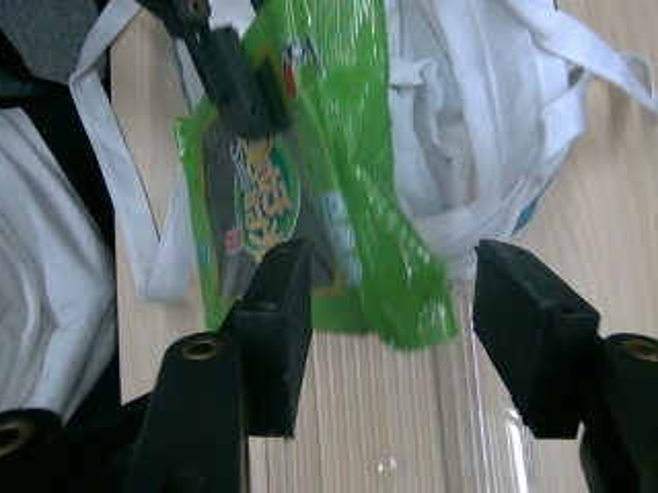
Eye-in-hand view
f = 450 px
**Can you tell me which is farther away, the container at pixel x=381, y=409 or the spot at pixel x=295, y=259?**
container at pixel x=381, y=409

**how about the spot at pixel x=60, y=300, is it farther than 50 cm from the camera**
No.

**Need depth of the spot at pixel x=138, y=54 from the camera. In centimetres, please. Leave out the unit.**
36.0

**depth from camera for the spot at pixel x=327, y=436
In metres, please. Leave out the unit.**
0.327

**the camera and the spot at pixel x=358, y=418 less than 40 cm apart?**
Yes.

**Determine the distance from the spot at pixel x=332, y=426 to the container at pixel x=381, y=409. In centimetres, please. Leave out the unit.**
3.8

